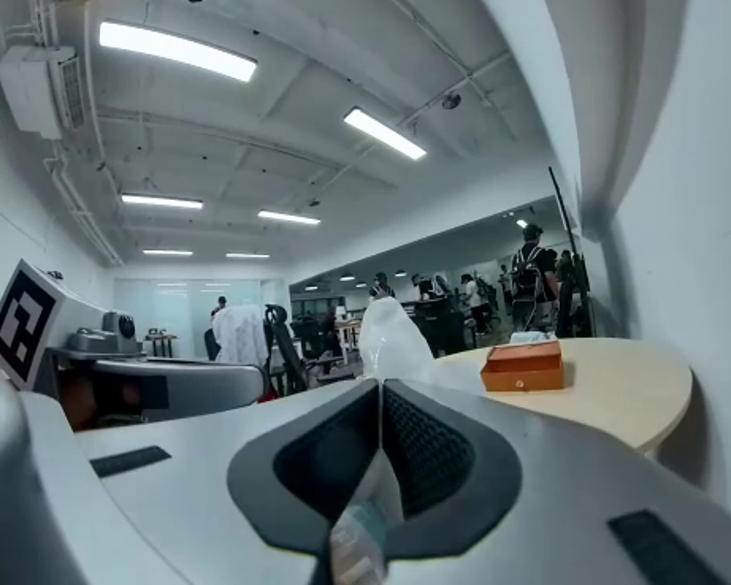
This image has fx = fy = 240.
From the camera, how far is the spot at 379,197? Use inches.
190.4 in
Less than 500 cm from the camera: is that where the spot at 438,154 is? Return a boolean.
true
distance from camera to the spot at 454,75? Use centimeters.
178.2 cm
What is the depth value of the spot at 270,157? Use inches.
140.3 in
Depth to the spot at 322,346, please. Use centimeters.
443.0 cm
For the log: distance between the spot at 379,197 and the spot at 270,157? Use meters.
2.344 m
